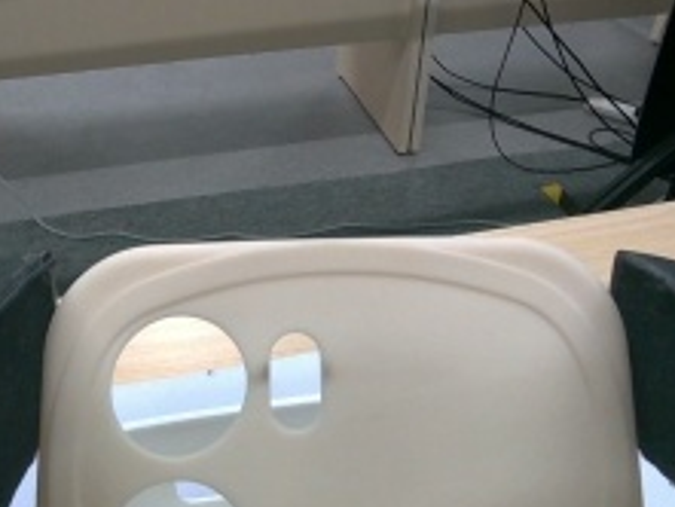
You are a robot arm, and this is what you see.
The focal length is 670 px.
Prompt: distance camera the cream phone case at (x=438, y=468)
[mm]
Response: 89 mm

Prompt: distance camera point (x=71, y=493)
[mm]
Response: 84 mm

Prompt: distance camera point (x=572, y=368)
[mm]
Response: 91 mm

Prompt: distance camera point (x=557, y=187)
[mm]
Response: 1706 mm

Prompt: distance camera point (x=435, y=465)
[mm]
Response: 89 mm

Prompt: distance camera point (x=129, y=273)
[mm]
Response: 85 mm

